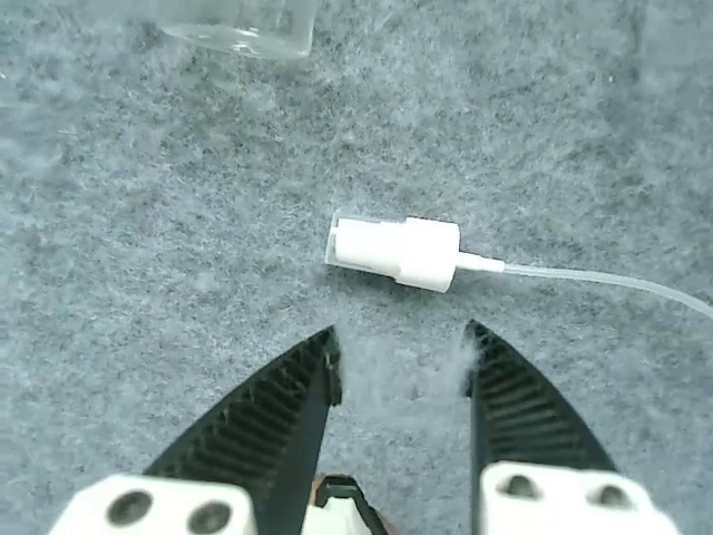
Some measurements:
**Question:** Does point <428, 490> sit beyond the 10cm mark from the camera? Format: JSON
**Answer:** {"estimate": true}

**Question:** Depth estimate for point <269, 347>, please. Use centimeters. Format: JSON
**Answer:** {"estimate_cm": 18.2}

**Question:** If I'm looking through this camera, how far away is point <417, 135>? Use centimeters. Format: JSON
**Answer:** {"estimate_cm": 16.8}

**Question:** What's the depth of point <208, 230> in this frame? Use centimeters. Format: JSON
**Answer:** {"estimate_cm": 17.3}

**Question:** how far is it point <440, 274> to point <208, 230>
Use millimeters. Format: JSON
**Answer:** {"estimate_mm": 80}

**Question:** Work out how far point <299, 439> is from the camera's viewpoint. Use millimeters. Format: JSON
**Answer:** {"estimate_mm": 101}

